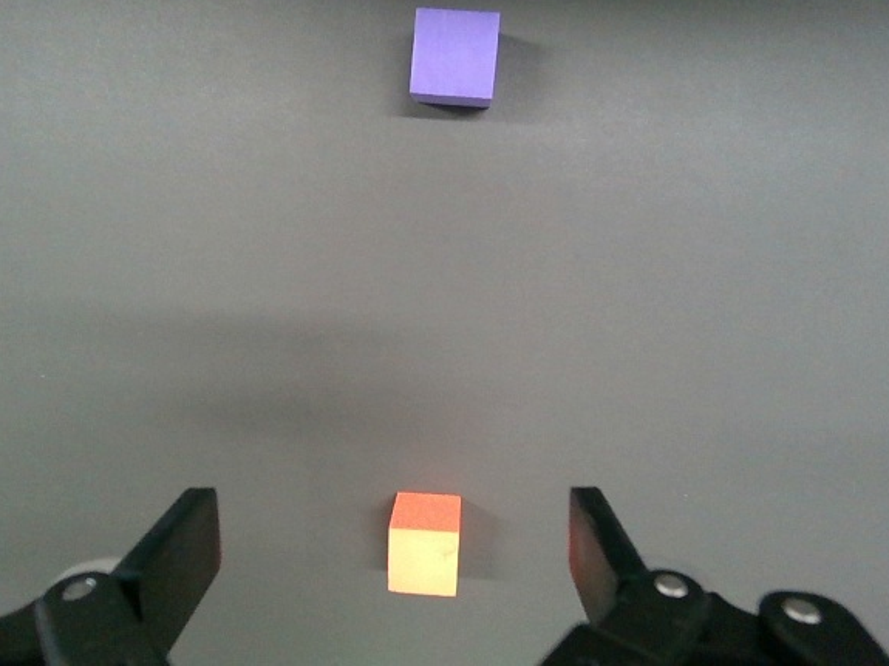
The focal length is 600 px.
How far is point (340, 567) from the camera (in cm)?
58.9
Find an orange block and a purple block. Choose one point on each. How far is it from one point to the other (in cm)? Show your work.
Orange block: pixel (422, 561), depth ~ 51.6 cm
Purple block: pixel (453, 62), depth ~ 43.8 cm
Gap in the image plane ~ 40.2 cm
Depth gap = 51.6 - 43.8 = 7.8 cm
Straight-line distance = sqrt(gap in the image plane**2 + depth gap**2) = sqrt(40.2**2 + 7.8**2) = 40.9 cm
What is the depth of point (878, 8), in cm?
45.9
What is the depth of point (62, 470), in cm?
59.3
